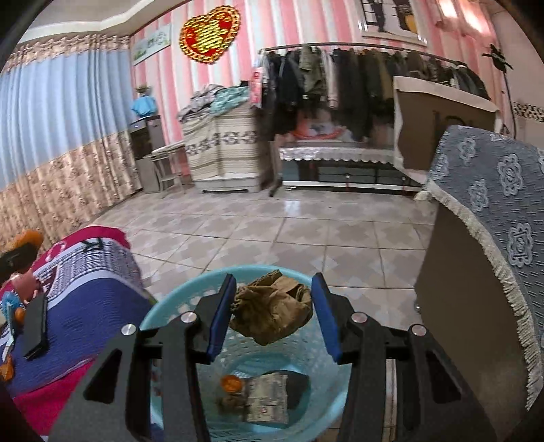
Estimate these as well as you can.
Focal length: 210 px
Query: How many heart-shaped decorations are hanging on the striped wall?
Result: There is one heart-shaped decoration on the striped wall.
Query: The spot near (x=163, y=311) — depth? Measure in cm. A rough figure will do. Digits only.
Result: 23
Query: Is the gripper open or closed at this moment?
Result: Closed around an object
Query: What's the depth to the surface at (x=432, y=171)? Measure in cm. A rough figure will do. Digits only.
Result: 46
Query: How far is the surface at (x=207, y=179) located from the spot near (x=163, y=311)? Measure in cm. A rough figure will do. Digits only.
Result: 189
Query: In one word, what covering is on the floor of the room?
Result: Tiles
